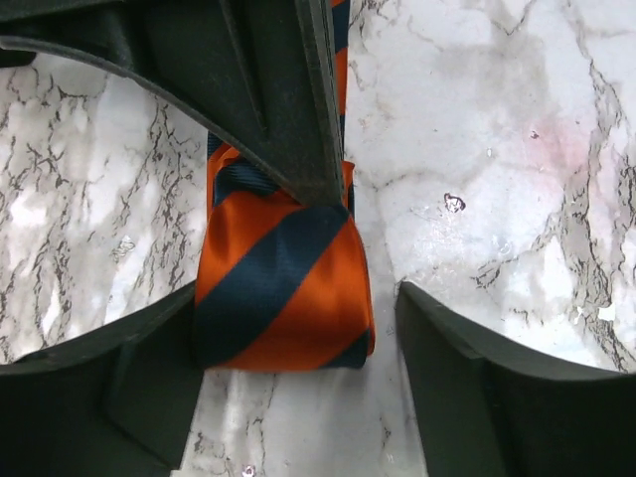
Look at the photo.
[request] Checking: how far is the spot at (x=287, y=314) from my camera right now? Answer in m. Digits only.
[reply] 0.106
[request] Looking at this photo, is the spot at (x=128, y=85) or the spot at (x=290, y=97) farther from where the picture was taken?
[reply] spot at (x=128, y=85)
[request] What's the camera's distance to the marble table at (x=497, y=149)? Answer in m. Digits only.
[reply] 0.171
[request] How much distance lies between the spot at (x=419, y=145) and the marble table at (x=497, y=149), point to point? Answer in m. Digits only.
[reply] 0.034
